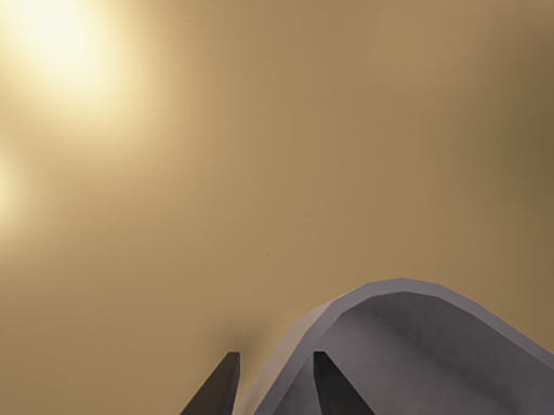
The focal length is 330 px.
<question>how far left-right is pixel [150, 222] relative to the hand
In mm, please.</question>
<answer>left by 67mm</answer>
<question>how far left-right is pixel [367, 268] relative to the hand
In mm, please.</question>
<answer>right by 49mm</answer>
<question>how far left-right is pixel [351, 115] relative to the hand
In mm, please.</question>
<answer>right by 49mm</answer>
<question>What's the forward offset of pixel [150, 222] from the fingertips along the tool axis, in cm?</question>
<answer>5.5cm</answer>
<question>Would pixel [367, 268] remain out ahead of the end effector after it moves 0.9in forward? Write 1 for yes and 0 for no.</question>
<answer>1</answer>
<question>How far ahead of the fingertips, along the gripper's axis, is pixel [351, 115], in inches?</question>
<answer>3.6in</answer>
